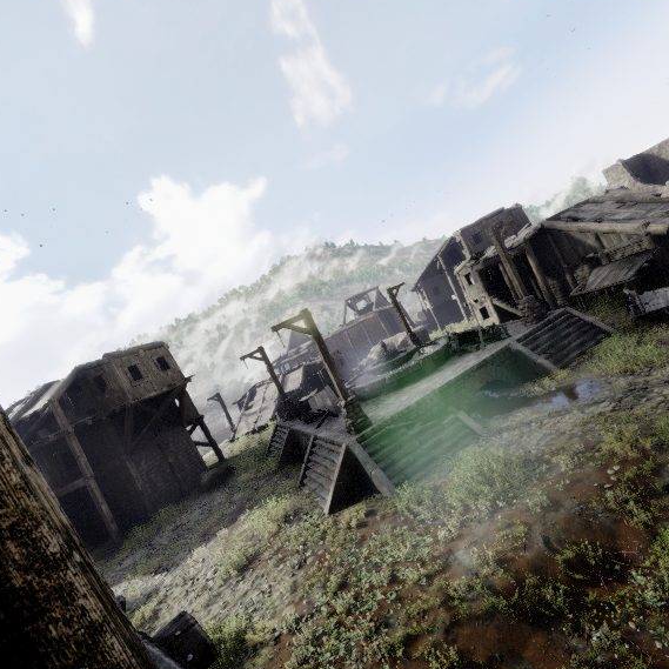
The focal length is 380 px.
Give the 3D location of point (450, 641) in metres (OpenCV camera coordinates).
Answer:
(1.83, 4.82, 5.82)

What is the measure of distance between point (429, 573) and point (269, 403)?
2910cm

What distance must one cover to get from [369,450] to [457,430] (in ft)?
10.2

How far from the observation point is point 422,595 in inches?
272

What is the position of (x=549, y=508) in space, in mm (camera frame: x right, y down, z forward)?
(4442, 3609, 7739)

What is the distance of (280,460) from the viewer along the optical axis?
19.3 m

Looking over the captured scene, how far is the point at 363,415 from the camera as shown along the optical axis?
13.4 m

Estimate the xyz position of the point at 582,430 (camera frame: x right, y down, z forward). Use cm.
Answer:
(639, 251, 970)

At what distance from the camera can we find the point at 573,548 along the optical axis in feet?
22.2

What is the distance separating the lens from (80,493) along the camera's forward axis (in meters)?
22.6

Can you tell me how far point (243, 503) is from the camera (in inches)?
653

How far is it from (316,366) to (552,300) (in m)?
20.7

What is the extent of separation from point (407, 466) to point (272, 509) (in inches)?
199

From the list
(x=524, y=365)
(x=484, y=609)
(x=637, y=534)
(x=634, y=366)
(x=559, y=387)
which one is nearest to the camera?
(x=484, y=609)

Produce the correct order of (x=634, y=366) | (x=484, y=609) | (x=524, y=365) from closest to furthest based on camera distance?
(x=484, y=609) < (x=634, y=366) < (x=524, y=365)

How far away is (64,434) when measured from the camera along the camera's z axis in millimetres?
19238

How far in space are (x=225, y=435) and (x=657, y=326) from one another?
5480 cm

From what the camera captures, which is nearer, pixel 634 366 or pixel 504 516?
pixel 504 516

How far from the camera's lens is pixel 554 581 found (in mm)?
6236

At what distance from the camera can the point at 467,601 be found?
637 centimetres

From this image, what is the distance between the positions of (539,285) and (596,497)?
72.1ft

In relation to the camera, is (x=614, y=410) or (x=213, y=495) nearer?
(x=614, y=410)

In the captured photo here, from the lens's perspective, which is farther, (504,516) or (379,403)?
(379,403)
